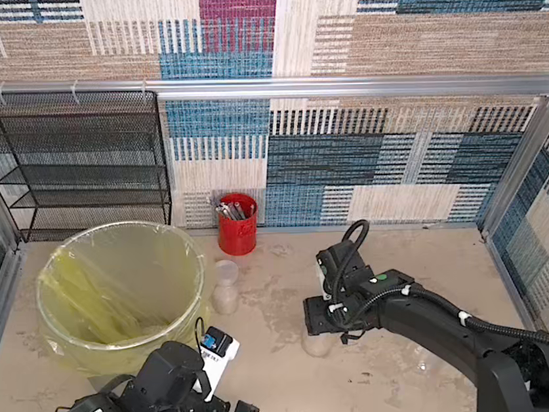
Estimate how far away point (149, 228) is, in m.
0.859
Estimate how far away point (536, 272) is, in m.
1.092
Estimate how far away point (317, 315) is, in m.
0.865
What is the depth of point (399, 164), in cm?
114.5
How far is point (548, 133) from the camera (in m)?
1.031
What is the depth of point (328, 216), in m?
1.255
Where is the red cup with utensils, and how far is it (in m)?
(237, 212), 1.058 m
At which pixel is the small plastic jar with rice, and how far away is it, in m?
(224, 298), 1.042 m
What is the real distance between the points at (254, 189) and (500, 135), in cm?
54.8
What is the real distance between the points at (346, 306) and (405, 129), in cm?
53.8
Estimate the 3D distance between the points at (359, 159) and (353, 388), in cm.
51.3
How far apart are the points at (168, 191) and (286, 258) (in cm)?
31.8
